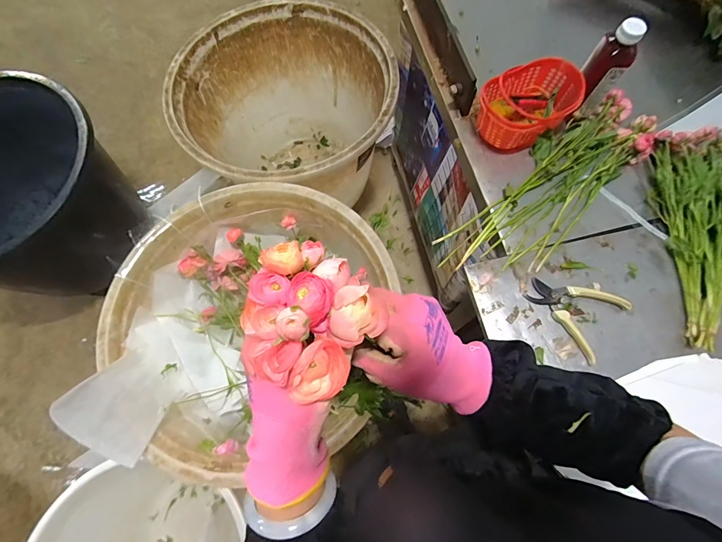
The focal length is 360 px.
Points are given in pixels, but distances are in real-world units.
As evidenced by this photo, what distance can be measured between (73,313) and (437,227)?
157.2 centimetres

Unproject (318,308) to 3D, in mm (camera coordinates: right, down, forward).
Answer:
(-25, 23, 218)

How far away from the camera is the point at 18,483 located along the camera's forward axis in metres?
1.289

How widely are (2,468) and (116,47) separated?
223.3cm

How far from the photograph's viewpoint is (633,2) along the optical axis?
97.5 cm

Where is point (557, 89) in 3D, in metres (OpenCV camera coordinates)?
(0.430, -0.398, 0.791)

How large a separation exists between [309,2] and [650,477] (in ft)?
5.157

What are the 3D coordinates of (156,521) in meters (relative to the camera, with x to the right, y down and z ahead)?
(-0.708, 0.868, 1.248)

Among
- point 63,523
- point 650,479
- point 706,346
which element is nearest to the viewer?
point 650,479

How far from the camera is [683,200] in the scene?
712 millimetres

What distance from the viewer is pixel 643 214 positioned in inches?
29.26

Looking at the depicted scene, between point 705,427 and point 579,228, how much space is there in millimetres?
396

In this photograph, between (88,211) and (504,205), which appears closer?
(504,205)

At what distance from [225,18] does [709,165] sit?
151.4 cm

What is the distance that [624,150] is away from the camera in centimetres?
76.1

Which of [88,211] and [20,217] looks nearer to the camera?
[88,211]

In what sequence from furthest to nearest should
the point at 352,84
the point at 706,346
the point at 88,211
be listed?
the point at 352,84
the point at 88,211
the point at 706,346

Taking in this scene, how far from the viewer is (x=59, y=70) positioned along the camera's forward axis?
6.873ft

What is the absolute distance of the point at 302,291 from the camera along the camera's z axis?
0.225 metres

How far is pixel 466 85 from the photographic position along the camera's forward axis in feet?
2.493

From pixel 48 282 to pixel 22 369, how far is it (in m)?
0.413

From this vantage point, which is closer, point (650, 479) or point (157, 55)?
point (650, 479)

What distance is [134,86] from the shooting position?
197.9cm
